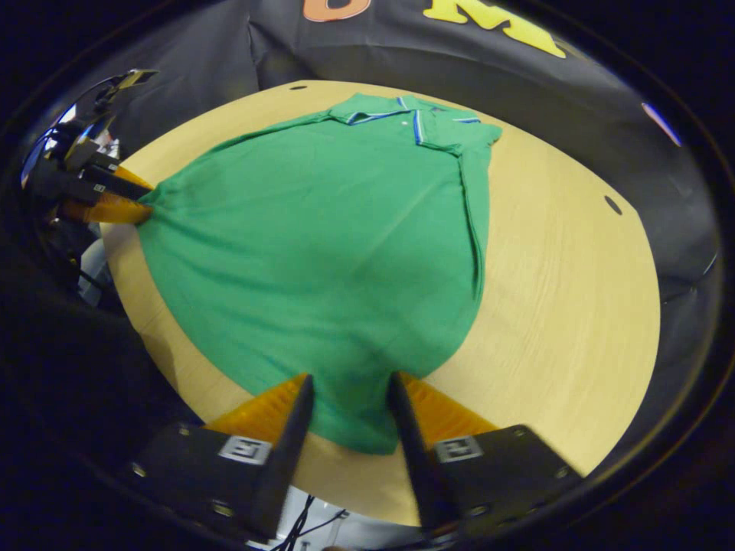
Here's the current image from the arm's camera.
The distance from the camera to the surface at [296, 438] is 3.1 in.
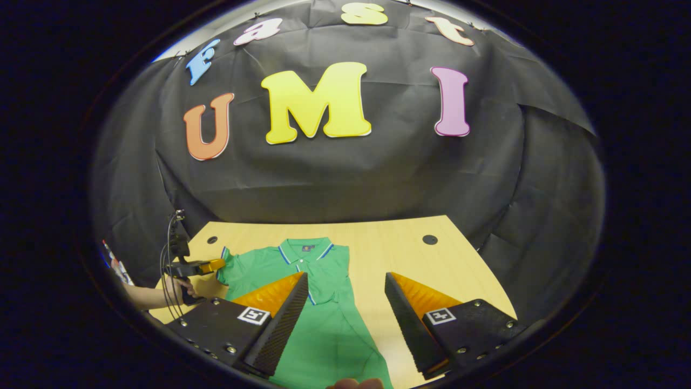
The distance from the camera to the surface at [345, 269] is 17.1 in.
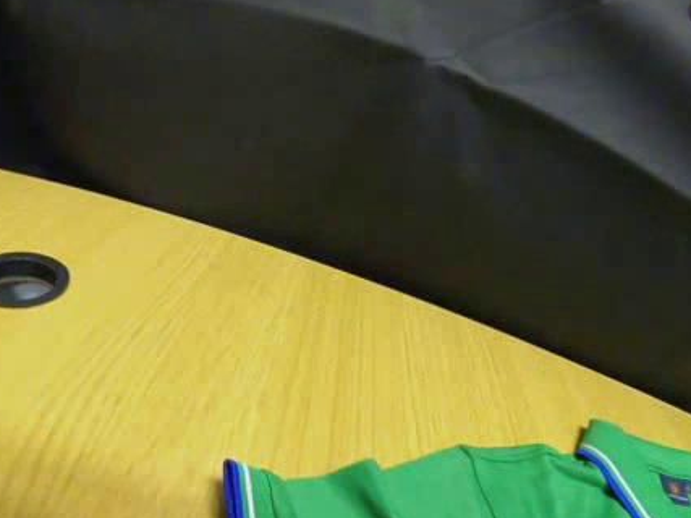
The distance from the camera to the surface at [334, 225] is 14.2 in.
